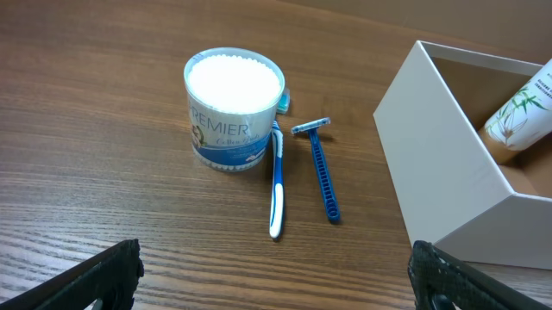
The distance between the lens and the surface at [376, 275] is 22.2 cm.
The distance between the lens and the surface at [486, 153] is 18.0 cm.
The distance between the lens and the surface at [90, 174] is 23.3 cm.
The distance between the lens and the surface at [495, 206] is 17.0 cm.
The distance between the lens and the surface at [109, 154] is 24.9 cm.
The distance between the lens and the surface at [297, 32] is 46.5 cm.
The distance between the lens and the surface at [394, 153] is 29.2 cm.
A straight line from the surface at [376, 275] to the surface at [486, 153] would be 12.0 cm long.
